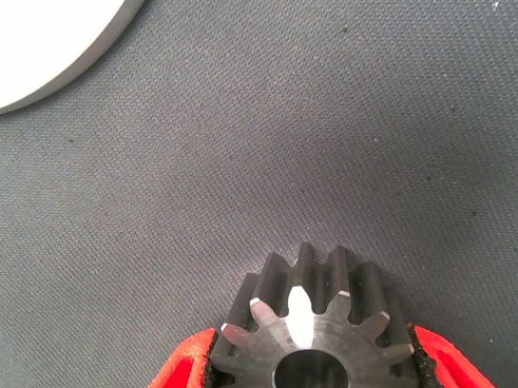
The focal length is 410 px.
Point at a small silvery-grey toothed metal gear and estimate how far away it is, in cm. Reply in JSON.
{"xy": [322, 370], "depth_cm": 8.7}
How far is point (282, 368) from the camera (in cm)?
8.6
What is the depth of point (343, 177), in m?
0.09
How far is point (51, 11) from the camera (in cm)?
8.1
